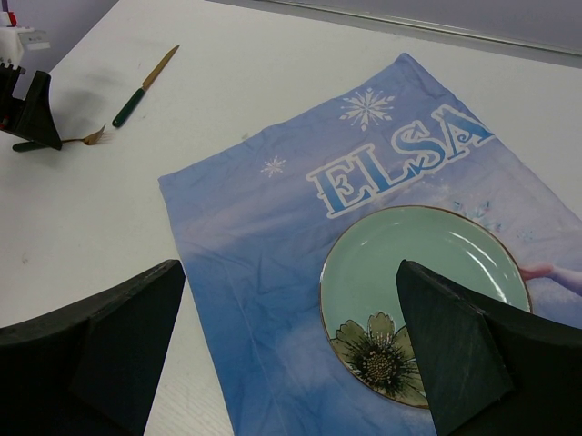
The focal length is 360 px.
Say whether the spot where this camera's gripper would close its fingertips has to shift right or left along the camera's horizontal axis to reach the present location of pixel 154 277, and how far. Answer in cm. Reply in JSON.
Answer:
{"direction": "left", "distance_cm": 4.5}

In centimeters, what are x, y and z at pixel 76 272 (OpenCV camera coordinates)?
(-27.9, 7.3, 47.0)

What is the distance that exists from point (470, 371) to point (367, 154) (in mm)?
388

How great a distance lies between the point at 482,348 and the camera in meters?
0.081

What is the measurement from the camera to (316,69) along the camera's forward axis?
54.3 cm

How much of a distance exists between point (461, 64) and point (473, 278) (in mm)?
305

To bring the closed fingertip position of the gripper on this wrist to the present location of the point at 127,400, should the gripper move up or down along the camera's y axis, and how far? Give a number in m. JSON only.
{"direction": "down", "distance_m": 0.031}

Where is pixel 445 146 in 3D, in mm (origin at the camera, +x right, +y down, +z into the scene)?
(192, -86, 436)

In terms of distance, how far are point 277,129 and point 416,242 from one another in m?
0.244

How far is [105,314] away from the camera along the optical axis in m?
0.089

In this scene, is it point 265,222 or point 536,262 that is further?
point 265,222

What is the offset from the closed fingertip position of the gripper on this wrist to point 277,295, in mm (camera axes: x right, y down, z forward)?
(-11, 66, 246)

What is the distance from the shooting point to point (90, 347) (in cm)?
8.3

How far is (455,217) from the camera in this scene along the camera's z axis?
37.7 centimetres

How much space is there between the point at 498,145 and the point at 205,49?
0.490m

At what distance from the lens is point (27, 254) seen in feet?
1.643

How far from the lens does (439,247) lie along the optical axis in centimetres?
38.0

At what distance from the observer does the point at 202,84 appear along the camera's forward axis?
582mm

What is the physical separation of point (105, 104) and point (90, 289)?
33.3 cm

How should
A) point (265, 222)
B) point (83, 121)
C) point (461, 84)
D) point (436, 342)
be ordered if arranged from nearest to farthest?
point (436, 342)
point (265, 222)
point (461, 84)
point (83, 121)

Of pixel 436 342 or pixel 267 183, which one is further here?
pixel 267 183

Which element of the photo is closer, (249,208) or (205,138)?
(249,208)

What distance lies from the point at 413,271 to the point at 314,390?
265 mm

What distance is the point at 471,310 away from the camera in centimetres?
8.8

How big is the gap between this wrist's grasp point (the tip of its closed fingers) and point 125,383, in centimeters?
7.2

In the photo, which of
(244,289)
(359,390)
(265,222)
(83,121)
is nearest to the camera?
(359,390)

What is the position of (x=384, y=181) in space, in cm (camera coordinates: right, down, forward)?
(11.6, -4.3, 43.1)
